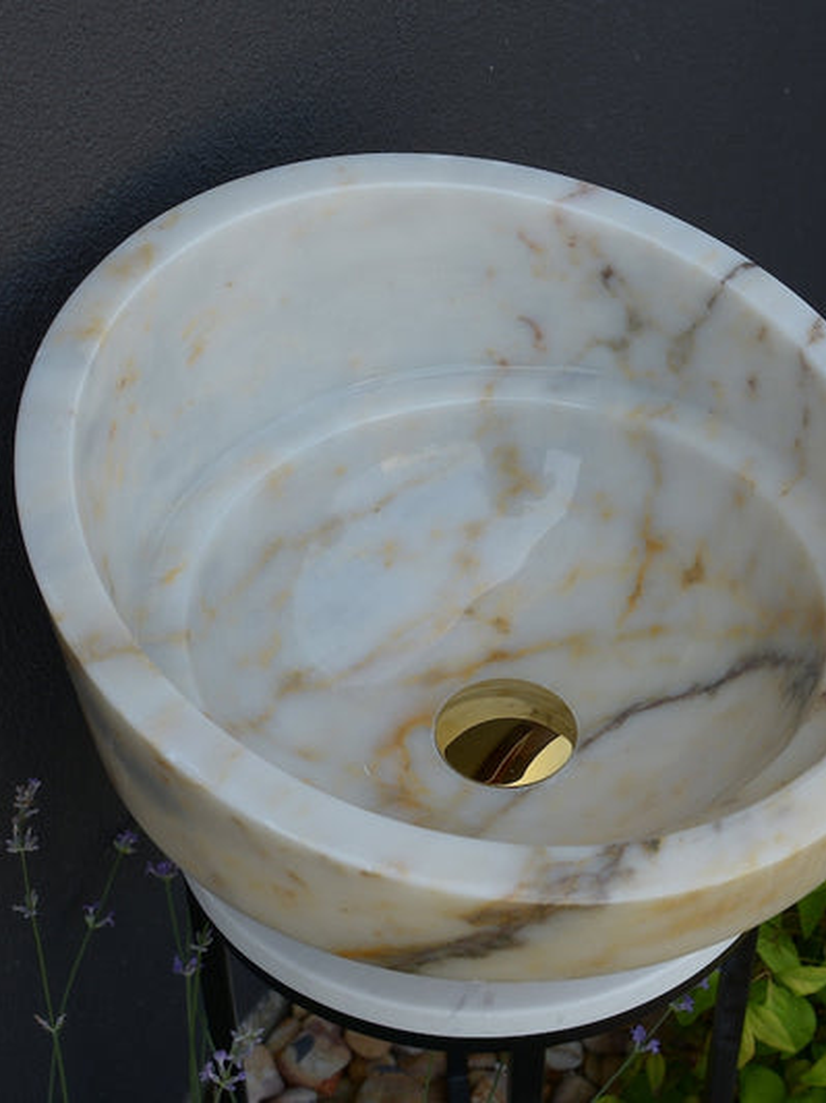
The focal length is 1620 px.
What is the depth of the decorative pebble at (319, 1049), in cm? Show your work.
Opposite edges: (336, 1030), (292, 1084)
True size ~ 7.2 cm
Size in pixels = sqrt((336 - 292)**2 + (1084 - 1030)**2) = 70 px
Depth = focal length * true size / size in pixels = 1620 * 7.2 / 70 = 166.6 cm
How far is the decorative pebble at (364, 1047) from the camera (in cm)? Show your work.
Opposite edges: (344, 1039), (389, 1053)
True size ~ 4.9 cm
Size in pixels = sqrt((389 - 344)**2 + (1053 - 1039)**2) = 47 px
Depth = focal length * true size / size in pixels = 1620 * 4.9 / 47 = 168.9 cm
